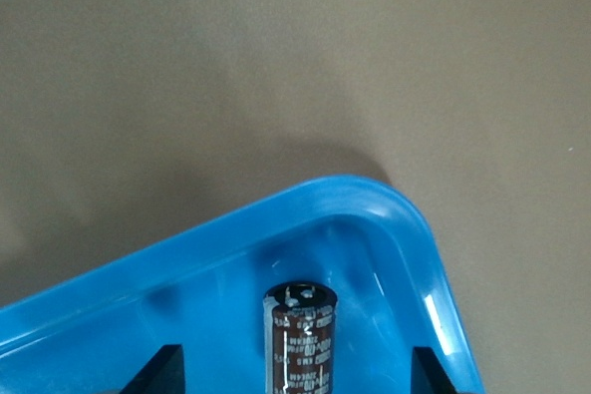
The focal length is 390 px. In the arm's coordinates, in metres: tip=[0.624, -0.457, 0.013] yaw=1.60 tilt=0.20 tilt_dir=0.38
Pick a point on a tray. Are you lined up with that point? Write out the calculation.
Tray: at (346, 232)
Spot straight below the gripper: (297, 367)
Offset right in the image ≈ 0.023 m
Offset up in the image ≈ 0.054 m
Image right, in the arm's axes = (cos(yaw), sin(yaw)) = (cos(1.60), sin(1.60)) = (-0.029, 1.000)
Image up, in the arm's axes = (-sin(yaw), cos(yaw)) = (-1.000, -0.029)
Move = offset right × image right + offset up × image up = 0.023 × (-0.029, 1.000) + 0.054 × (-1.000, -0.029) = (-0.055, 0.021) m
New position = tip + move = (0.624, -0.457) + (-0.055, 0.021) = (0.569, -0.436) m
Distance to move = √((-0.055)² + 0.021²) = 0.059 m
Lined up (within 0.02 m)? 0.059 ≥ 0.02, so no
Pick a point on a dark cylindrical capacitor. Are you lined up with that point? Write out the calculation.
Dark cylindrical capacitor: at (297, 307)
Spot straight below the gripper: (297, 367)
Offset right in the image ≈ 0.001 m
Offset up in the image ≈ 0.032 m
Image right, in the arm's axes = (cos(yaw), sin(yaw)) = (cos(1.60), sin(1.60)) = (-0.029, 1.000)
Image up, in the arm's axes = (-sin(yaw), cos(yaw)) = (-1.000, -0.029)
Move = offset right × image right + offset up × image up = 0.001 × (-0.029, 1.000) + 0.032 × (-1.000, -0.029) = (-0.032, 0.000) m
New position = tip + move = (0.624, -0.457) + (-0.032, 0.000) = (0.592, -0.457) m
Distance to move = √((-0.032)² + 0.000²) = 0.032 m
Lined up (within 0.02 m)? 0.032 ≥ 0.02, so no
